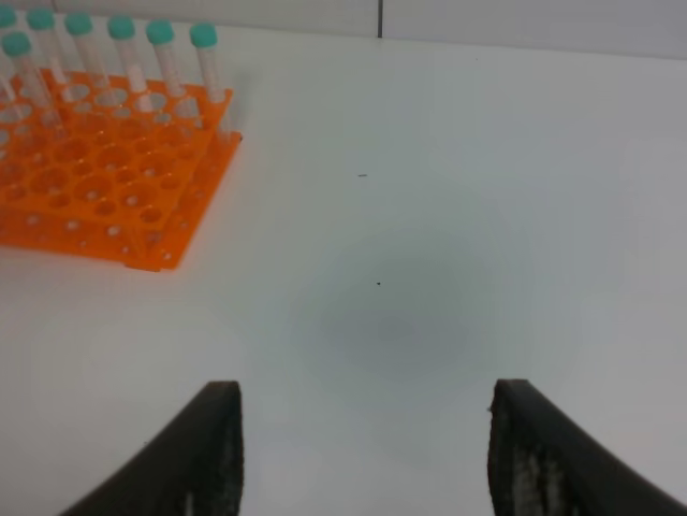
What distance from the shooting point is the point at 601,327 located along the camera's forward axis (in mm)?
473

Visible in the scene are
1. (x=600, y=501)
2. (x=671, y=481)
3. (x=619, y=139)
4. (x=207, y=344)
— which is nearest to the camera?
(x=600, y=501)

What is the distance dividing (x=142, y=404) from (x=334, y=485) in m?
0.14

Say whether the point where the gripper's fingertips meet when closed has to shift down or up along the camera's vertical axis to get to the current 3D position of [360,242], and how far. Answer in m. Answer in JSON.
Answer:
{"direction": "up", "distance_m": 0.043}

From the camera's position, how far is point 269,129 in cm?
61.2

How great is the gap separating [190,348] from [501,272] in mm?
239

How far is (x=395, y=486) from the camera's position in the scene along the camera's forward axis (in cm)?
39.7

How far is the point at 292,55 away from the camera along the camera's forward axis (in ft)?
2.26

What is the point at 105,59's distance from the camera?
671 mm

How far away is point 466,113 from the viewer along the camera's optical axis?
2.072 ft

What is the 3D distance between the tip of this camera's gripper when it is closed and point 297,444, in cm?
30.8

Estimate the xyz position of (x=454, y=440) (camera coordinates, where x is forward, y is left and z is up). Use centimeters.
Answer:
(41.7, -6.9, -11.5)

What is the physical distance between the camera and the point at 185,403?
1.415 feet

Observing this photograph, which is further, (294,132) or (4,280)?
(294,132)

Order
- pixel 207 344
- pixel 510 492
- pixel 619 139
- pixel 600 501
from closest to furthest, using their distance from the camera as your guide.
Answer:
pixel 600 501, pixel 510 492, pixel 207 344, pixel 619 139

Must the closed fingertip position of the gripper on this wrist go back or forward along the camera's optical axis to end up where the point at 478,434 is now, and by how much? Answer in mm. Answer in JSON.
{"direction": "forward", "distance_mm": 299}

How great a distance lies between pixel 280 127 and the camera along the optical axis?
0.61 m

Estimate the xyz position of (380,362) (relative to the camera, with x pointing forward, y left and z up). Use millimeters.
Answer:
(452, -24, -72)

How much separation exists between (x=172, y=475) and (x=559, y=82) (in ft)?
2.17

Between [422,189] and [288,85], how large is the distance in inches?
7.57

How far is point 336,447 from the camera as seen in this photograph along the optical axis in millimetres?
413

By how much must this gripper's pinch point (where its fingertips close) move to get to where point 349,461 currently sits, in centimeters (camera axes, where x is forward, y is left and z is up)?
(28.7, 0.0, -9.6)

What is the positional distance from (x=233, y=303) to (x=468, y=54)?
0.39 meters

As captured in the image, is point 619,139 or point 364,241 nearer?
point 364,241

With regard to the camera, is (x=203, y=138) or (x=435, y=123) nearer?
(x=203, y=138)

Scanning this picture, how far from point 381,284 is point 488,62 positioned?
31.8cm

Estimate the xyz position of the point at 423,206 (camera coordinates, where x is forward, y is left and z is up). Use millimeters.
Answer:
(550, -65, 44)
